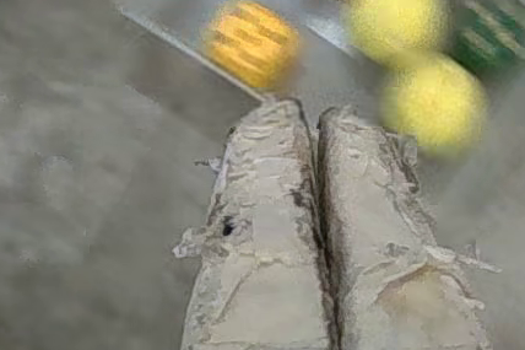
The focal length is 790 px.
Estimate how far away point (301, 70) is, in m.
0.59
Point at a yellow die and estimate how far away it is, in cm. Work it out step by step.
Location: (254, 42)
Edges: (214, 18), (291, 68)
Size in the image = sqrt((291 - 214)^2 + (68 - 18)^2) = 92 px
Actual size: about 6.4 cm
Distance = focal length * actual size / size in the image = 790 * 6.4 / 92 = 55.0 cm
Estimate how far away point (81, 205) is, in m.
0.59
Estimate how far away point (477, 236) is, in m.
0.57
